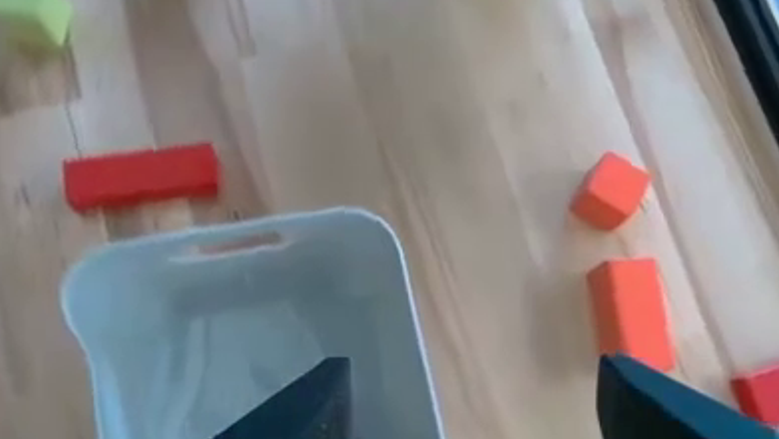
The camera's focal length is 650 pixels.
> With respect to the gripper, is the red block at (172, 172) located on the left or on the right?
Left.
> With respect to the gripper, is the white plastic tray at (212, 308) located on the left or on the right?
Left.
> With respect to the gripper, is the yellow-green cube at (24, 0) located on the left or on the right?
Left.
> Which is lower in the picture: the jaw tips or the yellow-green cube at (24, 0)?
In the picture, the jaw tips appear lower than the yellow-green cube at (24, 0).
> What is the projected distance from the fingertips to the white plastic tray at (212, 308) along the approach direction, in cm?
About 20.9 cm, forward only.
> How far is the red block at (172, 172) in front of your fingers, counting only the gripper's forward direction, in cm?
24.1 cm along the approach axis.
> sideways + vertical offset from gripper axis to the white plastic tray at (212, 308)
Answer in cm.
The gripper should go 11.8 cm left and 7.9 cm down.
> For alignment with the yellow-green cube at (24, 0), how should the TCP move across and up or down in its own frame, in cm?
The sideways and vertical offset from the gripper's axis to the yellow-green cube at (24, 0) is 21.9 cm left and 7.1 cm up.
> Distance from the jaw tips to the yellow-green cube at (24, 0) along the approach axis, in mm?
About 269 mm, forward only.
